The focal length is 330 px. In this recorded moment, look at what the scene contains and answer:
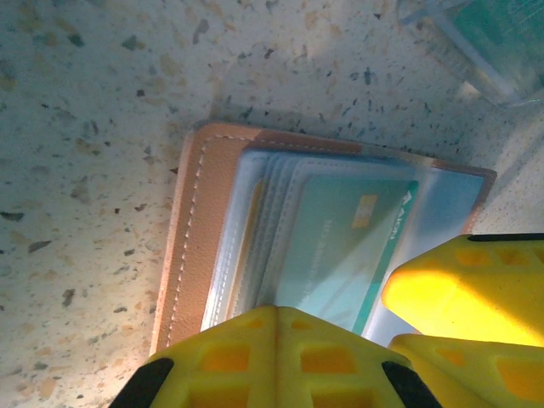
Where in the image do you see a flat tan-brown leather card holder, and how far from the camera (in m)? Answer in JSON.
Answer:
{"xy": [189, 246], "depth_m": 0.079}

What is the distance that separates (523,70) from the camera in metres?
0.131

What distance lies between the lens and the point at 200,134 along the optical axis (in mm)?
70

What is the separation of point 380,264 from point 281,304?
5.2 centimetres

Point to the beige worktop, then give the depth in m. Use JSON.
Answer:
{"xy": [85, 127], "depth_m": 0.060}

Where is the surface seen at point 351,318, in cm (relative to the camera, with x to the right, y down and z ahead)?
(3.2, 4.6, 13.2)

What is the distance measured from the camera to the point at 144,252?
7.7cm

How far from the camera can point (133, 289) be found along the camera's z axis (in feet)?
0.261

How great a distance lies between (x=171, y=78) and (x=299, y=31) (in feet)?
0.111

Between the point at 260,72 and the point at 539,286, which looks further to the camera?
the point at 539,286

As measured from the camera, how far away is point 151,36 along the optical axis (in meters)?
0.061

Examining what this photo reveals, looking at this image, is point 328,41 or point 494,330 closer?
point 328,41

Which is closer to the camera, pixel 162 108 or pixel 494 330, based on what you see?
pixel 162 108

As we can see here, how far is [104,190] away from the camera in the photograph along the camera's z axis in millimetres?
66

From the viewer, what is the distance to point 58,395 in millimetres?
79

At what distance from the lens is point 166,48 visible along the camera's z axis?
63 mm

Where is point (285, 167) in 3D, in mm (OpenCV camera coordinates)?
(3, -9, 81)

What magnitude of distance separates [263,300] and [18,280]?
0.056 metres

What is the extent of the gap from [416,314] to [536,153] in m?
0.193
